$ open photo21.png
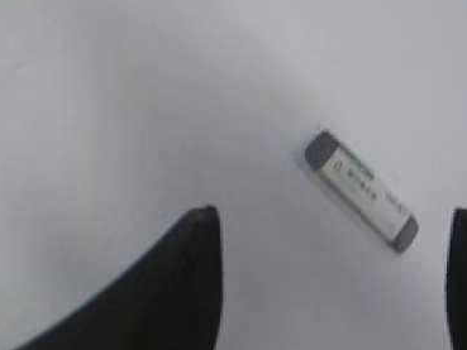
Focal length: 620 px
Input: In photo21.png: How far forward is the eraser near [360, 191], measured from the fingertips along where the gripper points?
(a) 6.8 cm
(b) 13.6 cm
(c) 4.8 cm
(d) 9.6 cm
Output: b
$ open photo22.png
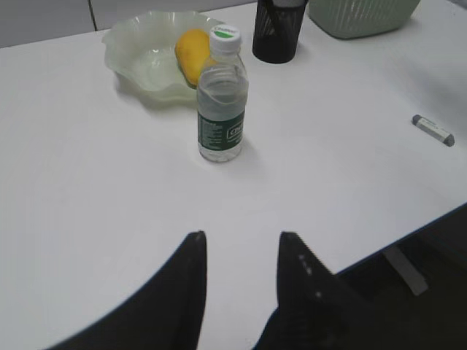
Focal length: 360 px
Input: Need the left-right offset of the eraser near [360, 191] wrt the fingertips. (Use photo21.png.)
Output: right 1.4 cm
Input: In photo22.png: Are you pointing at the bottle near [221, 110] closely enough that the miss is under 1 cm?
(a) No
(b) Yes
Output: a
